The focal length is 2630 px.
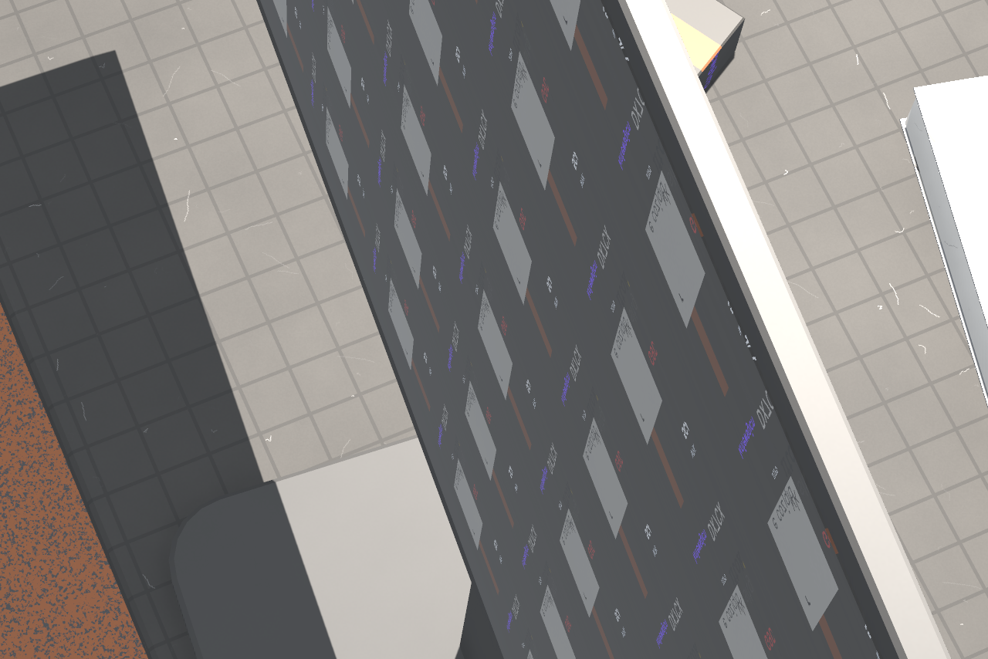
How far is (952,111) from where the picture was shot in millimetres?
1030

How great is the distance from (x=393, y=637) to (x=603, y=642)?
313mm

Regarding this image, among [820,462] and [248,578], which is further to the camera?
[248,578]

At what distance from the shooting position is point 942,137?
1.025m

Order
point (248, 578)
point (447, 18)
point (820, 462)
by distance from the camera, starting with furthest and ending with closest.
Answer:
point (248, 578) > point (447, 18) > point (820, 462)

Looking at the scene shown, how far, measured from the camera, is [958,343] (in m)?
1.021

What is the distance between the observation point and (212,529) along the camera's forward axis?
0.961m

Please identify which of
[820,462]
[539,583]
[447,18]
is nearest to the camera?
[820,462]

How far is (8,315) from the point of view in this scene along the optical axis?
3.327 feet

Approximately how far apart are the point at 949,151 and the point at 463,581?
10.04 inches

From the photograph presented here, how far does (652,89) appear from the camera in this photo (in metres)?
0.462

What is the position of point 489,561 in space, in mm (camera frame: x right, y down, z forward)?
(-1, 68, 771)

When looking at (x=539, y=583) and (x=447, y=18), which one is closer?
(x=447, y=18)

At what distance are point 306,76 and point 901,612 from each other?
1.465ft

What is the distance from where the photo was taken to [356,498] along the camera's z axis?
3.181 feet

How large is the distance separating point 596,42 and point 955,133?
1.849 feet

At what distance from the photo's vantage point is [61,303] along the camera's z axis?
1003mm

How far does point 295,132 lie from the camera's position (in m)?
1.038

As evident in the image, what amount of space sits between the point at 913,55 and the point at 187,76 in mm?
293

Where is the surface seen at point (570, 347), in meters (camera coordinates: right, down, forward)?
(0.017, 0.004, 0.584)

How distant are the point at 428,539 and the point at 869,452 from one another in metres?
0.173

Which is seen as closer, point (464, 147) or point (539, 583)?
point (464, 147)

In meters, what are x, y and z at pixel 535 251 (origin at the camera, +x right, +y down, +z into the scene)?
(0.009, -0.018, 0.589)
